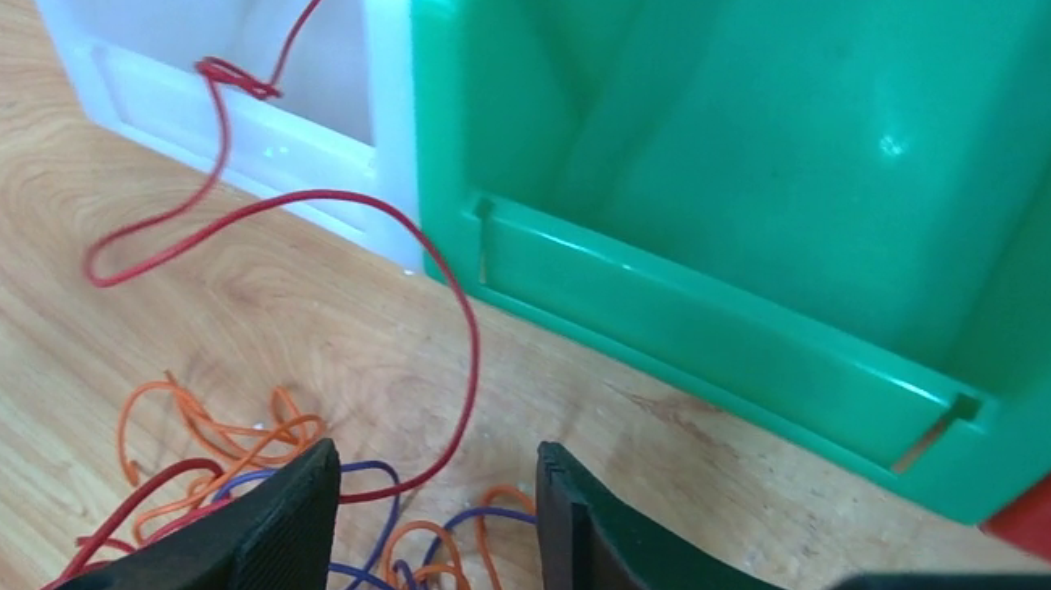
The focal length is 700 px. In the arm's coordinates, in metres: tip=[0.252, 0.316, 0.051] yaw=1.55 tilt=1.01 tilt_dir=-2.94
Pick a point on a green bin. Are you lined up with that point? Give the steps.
Green bin: pixel (799, 188)
Going straight down, the gripper lands at: (494, 457)
Offset right in the picture ≈ 0.077 m
Offset up in the picture ≈ 0.065 m
Picture right, in the arm's axes = (cos(yaw), sin(yaw)) = (cos(1.55), sin(1.55)) = (0.021, 1.000)
Picture up, in the arm's axes = (-sin(yaw), cos(yaw)) = (-1.000, 0.021)
Move = offset right × picture right + offset up × picture up = 0.077 × (0.021, 1.000) + 0.065 × (-1.000, 0.021) = (-0.063, 0.078) m
New position = tip + move = (0.252, 0.316) + (-0.063, 0.078) = (0.189, 0.394) m
Distance to move = √((-0.063)² + 0.078²) = 0.100 m
Lined up (within 0.02 m)? 0.100 ≥ 0.02, so no
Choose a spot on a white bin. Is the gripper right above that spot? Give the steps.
White bin: pixel (329, 138)
Going straight down, the gripper lands at: (494, 457)
Offset right in the picture ≈ -0.025 m
Offset up in the picture ≈ 0.073 m
Picture right, in the arm's axes = (cos(yaw), sin(yaw)) = (cos(1.55), sin(1.55)) = (0.021, 1.000)
Picture up, in the arm's axes = (-sin(yaw), cos(yaw)) = (-1.000, 0.021)
Move = offset right × picture right + offset up × picture up = -0.025 × (0.021, 1.000) + 0.073 × (-1.000, 0.021) = (-0.074, -0.023) m
New position = tip + move = (0.252, 0.316) + (-0.074, -0.023) = (0.178, 0.293) m
Distance to move = √((-0.074)² + (-0.023)²) = 0.077 m
Lined up (within 0.02 m)? 0.077 ≥ 0.02, so no
